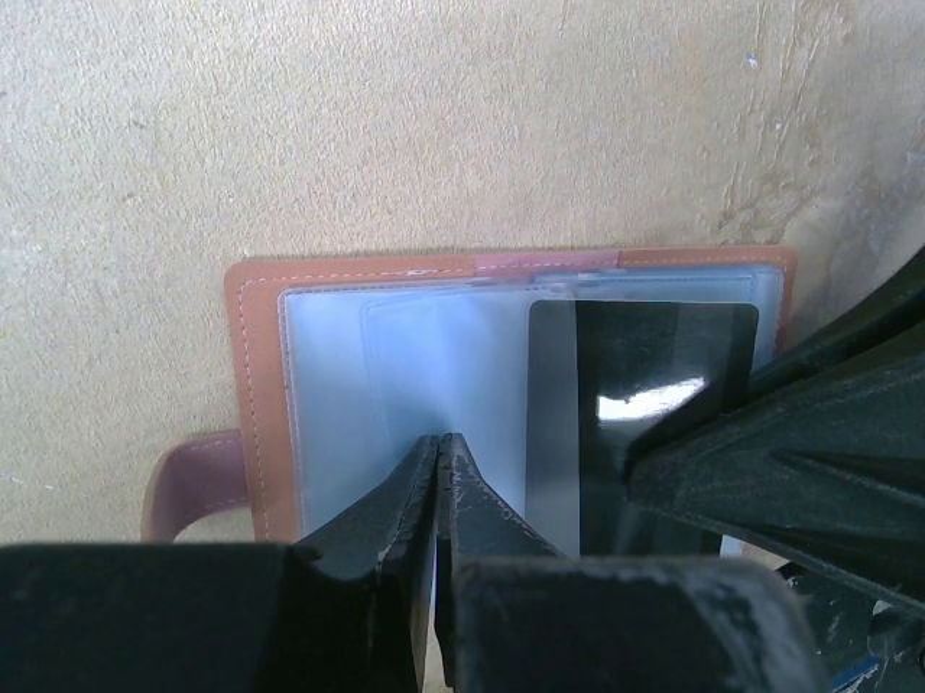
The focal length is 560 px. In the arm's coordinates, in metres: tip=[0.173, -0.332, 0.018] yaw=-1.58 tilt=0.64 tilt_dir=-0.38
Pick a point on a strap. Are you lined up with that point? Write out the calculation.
Strap: at (197, 482)
Spot straight below the gripper: (434, 437)
Error right in the picture ≈ -0.060 m
Error up in the picture ≈ -0.005 m
Picture right, in the arm's axes = (cos(yaw), sin(yaw)) = (cos(-1.58), sin(-1.58)) = (-0.009, -1.000)
Picture up, in the arm's axes = (-sin(yaw), cos(yaw)) = (1.000, -0.009)
Move = error right · picture right + error up · picture up = -0.060 · (-0.009, -1.000) + (-0.005) · (1.000, -0.009) = (-0.004, 0.060) m
Goal = tip + move = (0.173, -0.332) + (-0.004, 0.060) = (0.169, -0.272) m
Length of the move = √((-0.004)² + 0.060²) = 0.060 m
Lined up (within 0.02 m)? 0.060 ≥ 0.02, so no
